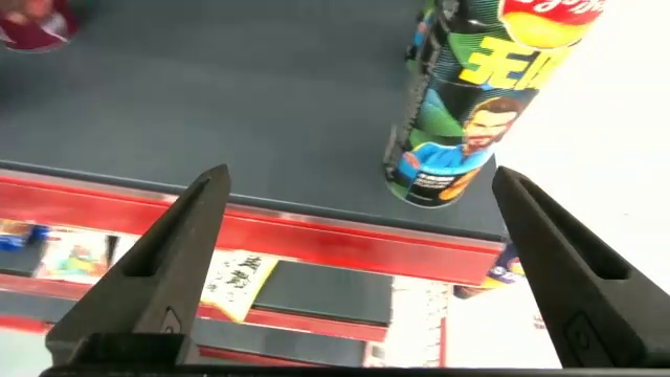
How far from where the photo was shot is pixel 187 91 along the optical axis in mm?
284

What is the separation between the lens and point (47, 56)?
0.983 feet

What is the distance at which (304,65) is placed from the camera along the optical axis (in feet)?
1.012

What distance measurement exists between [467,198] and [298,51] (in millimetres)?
200

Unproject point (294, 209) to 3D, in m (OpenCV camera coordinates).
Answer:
(-0.025, 0.014, 0.229)

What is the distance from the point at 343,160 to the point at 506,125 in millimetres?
114

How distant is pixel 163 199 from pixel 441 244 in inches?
7.47

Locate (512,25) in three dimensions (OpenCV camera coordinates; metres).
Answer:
(0.065, -0.059, 0.124)

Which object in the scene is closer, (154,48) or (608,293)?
(608,293)

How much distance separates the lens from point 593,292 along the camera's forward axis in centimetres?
7.3

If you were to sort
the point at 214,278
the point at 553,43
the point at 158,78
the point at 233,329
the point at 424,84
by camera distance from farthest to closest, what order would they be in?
1. the point at 233,329
2. the point at 214,278
3. the point at 158,78
4. the point at 424,84
5. the point at 553,43

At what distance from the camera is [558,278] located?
0.085 meters

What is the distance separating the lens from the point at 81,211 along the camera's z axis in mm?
246

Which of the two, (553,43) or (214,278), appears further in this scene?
(214,278)

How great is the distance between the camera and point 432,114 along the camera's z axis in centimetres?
17.3

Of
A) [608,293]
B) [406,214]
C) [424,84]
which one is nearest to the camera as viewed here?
[608,293]

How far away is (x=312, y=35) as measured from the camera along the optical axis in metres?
0.334

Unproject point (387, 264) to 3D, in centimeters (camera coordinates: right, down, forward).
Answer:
(4.0, 5.4, 24.8)

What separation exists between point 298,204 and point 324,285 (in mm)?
417

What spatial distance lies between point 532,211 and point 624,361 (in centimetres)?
4.0

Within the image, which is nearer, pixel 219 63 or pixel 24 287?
pixel 219 63

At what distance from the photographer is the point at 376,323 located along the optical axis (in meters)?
0.590

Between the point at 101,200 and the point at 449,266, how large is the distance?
0.248 m
